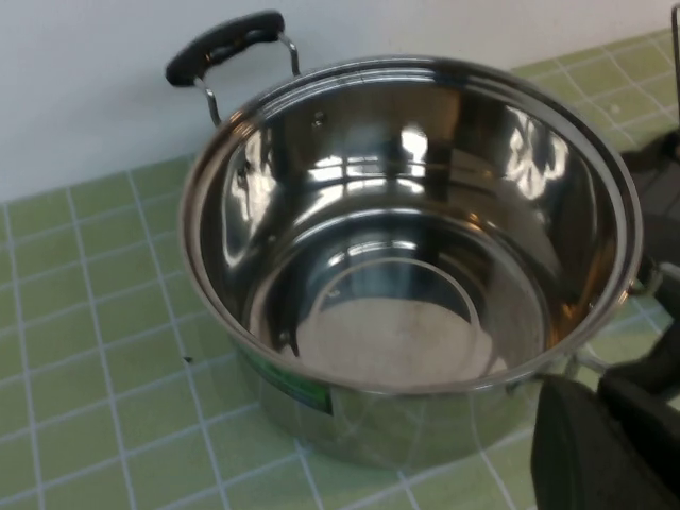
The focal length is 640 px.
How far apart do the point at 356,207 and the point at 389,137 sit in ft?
0.205

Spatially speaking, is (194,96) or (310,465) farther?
(194,96)

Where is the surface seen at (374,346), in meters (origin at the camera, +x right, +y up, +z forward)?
(0.027, -0.058, 0.446)

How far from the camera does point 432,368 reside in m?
0.433

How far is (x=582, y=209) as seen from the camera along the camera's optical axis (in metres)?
0.383

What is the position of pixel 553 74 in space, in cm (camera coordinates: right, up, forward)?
(21.5, 18.8, 64.2)

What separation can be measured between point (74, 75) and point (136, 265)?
0.149 metres

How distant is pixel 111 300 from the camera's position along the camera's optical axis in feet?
1.590

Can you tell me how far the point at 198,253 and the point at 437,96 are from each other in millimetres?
198

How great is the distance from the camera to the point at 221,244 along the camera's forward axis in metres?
0.389

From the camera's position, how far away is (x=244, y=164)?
16.12 inches

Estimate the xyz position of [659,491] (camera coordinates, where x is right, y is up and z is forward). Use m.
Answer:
(0.037, -0.026, 0.074)

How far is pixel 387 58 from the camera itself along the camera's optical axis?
0.421 metres

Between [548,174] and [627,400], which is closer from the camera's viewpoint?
[627,400]

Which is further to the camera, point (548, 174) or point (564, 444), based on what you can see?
point (548, 174)

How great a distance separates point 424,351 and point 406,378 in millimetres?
25

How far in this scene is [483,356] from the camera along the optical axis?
1.424ft

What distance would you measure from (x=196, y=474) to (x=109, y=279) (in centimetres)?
17.9

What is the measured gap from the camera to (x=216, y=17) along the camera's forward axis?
1.582 feet

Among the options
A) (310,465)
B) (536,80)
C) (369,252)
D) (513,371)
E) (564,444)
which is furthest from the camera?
(536,80)

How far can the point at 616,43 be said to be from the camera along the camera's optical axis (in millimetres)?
663

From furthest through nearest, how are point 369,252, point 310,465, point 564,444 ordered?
point 369,252 > point 310,465 > point 564,444

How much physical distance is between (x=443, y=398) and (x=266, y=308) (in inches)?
7.59
